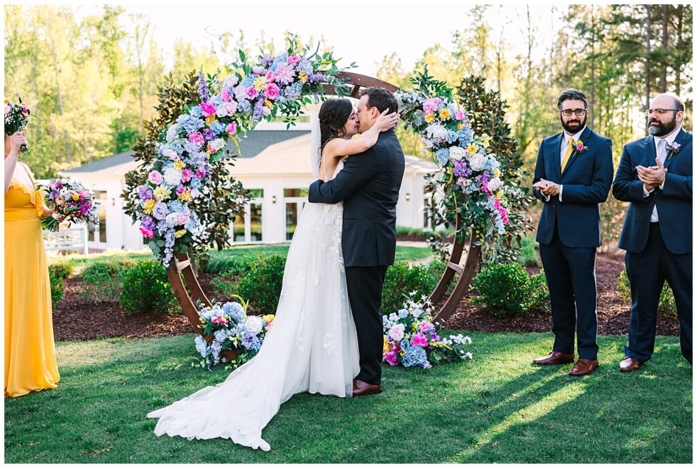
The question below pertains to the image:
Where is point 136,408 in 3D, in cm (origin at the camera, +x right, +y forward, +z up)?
(-153, 444, -125)

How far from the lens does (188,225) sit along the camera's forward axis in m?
5.46

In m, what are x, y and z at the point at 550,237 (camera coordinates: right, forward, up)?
(1.69, 5.18, -0.03)

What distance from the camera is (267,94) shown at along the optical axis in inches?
212

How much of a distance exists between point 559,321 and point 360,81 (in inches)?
109

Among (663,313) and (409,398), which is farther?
(663,313)

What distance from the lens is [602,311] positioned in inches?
302

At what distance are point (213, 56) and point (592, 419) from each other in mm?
29022

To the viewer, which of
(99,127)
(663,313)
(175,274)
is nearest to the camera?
(175,274)

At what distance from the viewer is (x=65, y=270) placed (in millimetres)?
10461

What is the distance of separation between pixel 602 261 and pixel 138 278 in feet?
29.8

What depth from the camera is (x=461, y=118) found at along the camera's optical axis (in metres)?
5.61

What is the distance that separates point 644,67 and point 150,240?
40.9 feet

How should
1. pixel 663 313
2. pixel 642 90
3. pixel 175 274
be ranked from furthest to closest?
pixel 642 90 → pixel 663 313 → pixel 175 274

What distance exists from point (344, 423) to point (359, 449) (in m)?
0.42

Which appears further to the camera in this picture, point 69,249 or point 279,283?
point 69,249

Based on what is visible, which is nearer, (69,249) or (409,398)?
(409,398)

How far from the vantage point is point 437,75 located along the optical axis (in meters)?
20.9

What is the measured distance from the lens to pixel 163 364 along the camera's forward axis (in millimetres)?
5633

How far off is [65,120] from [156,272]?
67.1 feet

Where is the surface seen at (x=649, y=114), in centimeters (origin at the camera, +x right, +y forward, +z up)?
(244, 499, 96)

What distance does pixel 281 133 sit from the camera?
2412cm

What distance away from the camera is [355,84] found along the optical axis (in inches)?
219
